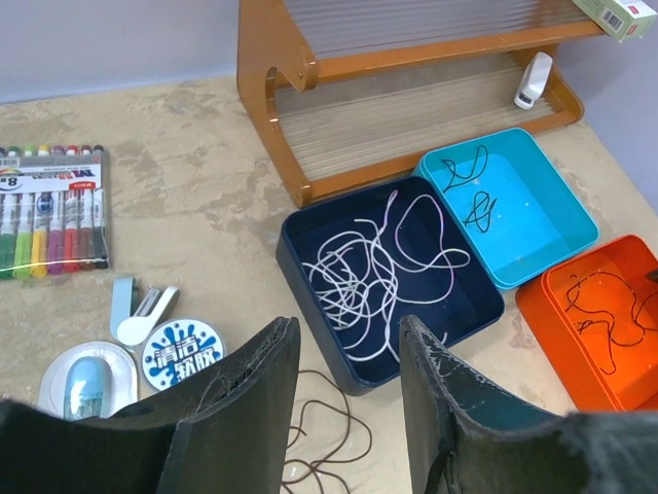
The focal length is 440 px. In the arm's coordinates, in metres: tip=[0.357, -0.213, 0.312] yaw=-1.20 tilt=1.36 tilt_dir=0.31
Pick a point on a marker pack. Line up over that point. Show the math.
Marker pack: pixel (45, 236)
Where the gripper would land: (271, 438)
Offset right in the picture ≈ -0.225 m
Offset up in the picture ≈ 0.161 m
Picture right, in the arm's axes = (cos(yaw), sin(yaw)) = (cos(-1.20), sin(-1.20)) = (0.362, -0.932)
Picture up, in the arm's axes = (-sin(yaw), cos(yaw)) = (0.932, 0.362)
Move = offset right × picture right + offset up × picture up = -0.225 × (0.362, -0.932) + 0.161 × (0.932, 0.362) = (0.069, 0.268) m
New position = tip + move = (0.357, -0.213) + (0.069, 0.268) = (0.426, 0.055) m
Distance to move = √(0.069² + 0.268²) = 0.277 m
Lined up before the move (within 0.02 m)? 0.277 ≥ 0.02, so no
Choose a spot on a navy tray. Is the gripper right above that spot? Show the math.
Navy tray: pixel (469, 309)
Where the gripper would land: (271, 438)
Offset right in the picture ≈ 0.208 m
Offset up in the picture ≈ 0.143 m
Picture right, in the arm's axes = (cos(yaw), sin(yaw)) = (cos(-1.20), sin(-1.20)) = (0.362, -0.932)
Picture up, in the arm's axes = (-sin(yaw), cos(yaw)) = (0.932, 0.362)
Move = offset right × picture right + offset up × picture up = 0.208 × (0.362, -0.932) + 0.143 × (0.932, 0.362) = (0.209, -0.142) m
New position = tip + move = (0.357, -0.213) + (0.209, -0.142) = (0.566, -0.355) m
Distance to move = √(0.209² + (-0.142)²) = 0.253 m
Lined up (within 0.02 m)? 0.253 ≥ 0.02, so no
